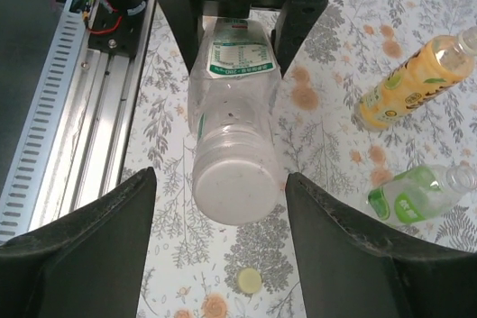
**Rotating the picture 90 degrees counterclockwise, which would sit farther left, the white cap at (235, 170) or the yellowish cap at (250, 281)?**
The white cap.

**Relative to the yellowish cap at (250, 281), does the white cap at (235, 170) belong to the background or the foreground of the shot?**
The foreground.

